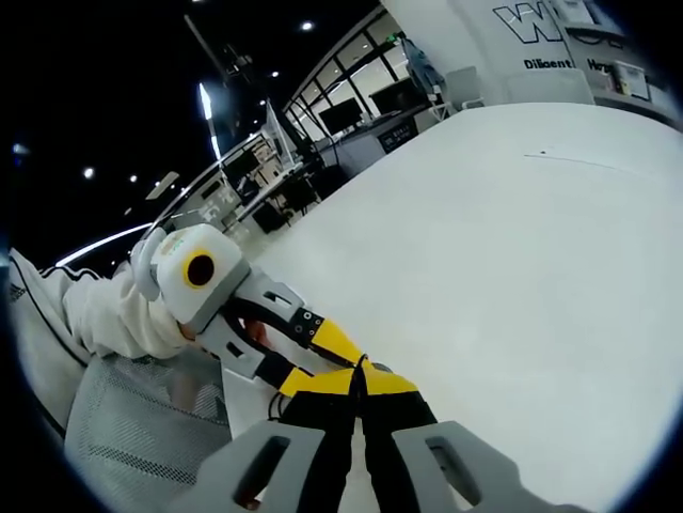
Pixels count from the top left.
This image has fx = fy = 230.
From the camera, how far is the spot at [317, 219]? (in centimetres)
roughly 49.8 cm
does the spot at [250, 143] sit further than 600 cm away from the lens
no
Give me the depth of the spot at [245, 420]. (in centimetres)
roughly 17.1 cm
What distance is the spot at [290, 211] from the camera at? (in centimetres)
roughly 374.3 cm
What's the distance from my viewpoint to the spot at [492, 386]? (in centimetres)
roughly 10.4 cm
